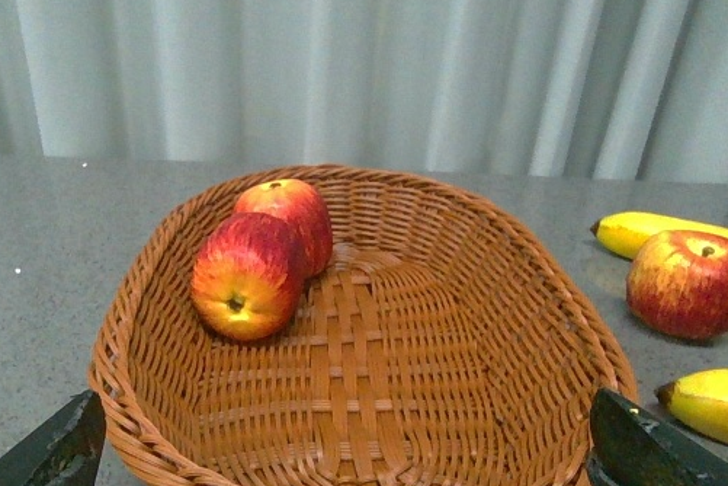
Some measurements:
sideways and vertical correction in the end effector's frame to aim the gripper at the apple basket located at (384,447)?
Right 1.5 in; down 5.5 in
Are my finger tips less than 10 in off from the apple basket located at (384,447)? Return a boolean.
True
